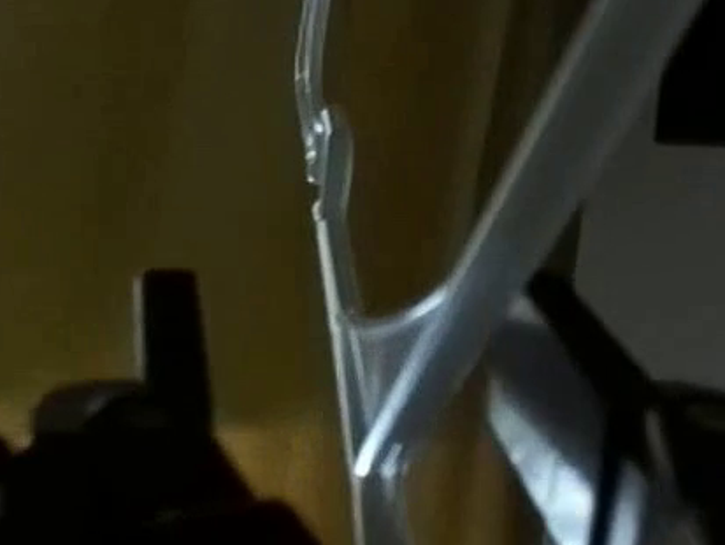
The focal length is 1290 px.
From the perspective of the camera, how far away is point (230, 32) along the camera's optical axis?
1.271 metres

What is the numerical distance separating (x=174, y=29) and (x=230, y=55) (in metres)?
0.068

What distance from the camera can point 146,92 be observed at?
4.041 feet

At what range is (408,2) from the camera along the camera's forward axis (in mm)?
1450

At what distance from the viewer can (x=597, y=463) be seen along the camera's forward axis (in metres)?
0.143

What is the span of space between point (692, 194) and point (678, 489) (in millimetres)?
1686

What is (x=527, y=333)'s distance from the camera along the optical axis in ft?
0.535

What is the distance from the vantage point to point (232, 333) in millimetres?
1344

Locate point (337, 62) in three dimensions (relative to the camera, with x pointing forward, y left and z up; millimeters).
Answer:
(1418, 28, 230)

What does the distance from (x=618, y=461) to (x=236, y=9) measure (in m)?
1.174

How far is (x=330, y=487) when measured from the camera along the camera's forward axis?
4.751 feet

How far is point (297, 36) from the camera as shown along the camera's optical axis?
132.2 centimetres

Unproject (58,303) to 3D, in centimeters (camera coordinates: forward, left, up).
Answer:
(120.3, 28.8, -3.0)

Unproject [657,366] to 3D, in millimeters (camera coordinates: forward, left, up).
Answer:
(1758, -364, -117)

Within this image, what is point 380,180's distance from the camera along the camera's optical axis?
145.0 centimetres

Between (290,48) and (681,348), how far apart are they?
0.719 m

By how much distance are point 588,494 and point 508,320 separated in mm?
31

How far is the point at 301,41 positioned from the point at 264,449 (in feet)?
1.428
